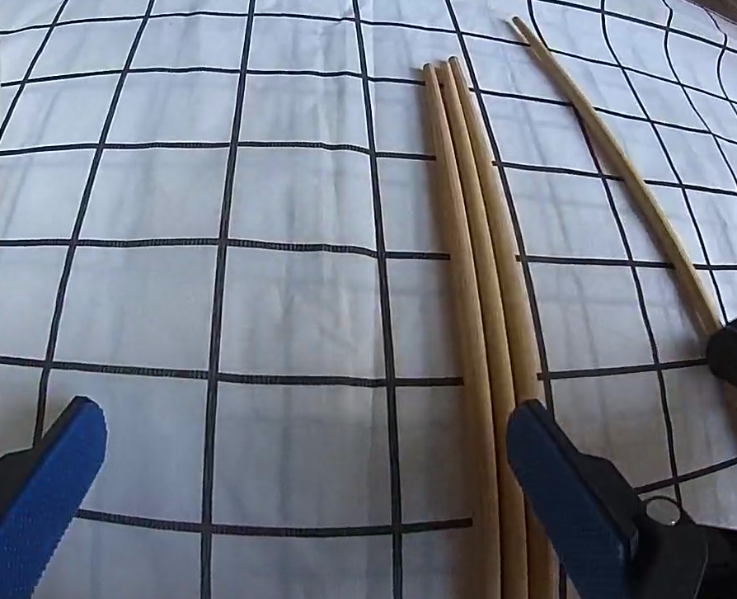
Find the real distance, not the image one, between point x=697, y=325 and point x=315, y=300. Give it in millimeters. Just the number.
140
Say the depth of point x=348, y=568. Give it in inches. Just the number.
4.3
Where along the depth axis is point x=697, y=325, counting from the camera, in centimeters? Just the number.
16.0
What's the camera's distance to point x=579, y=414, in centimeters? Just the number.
13.8
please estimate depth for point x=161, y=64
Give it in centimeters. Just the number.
16.7
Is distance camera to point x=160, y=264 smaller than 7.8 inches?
Yes
